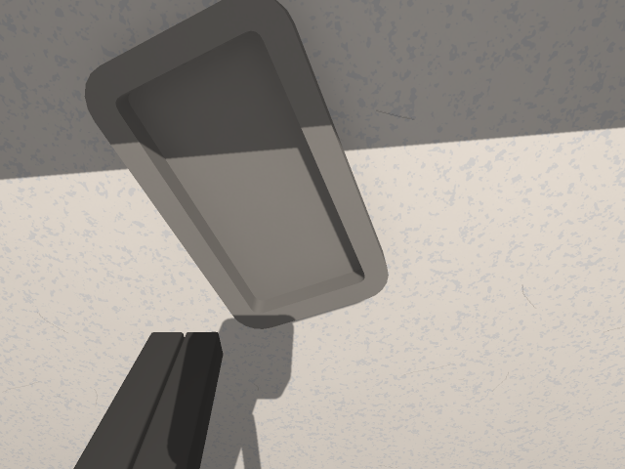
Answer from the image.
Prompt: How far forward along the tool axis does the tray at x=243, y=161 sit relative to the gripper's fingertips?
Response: 3.6 centimetres

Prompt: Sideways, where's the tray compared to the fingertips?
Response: Right: 1.4 centimetres

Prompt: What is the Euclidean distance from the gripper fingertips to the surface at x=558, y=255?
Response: 12.9 centimetres

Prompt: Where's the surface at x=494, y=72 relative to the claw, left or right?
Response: Right

